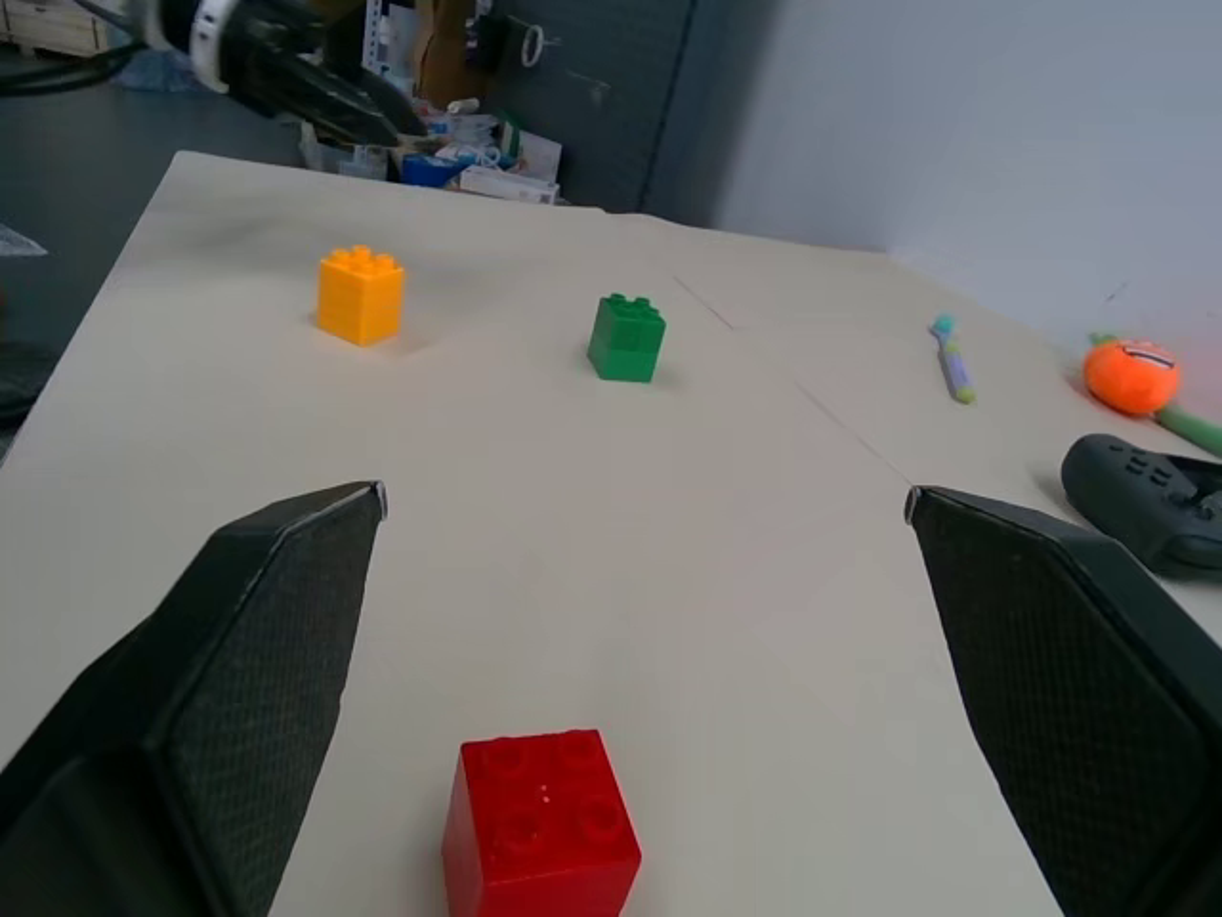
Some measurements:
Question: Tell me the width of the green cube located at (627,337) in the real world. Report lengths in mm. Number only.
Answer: 38

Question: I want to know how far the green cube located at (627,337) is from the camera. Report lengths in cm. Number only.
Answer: 40.9

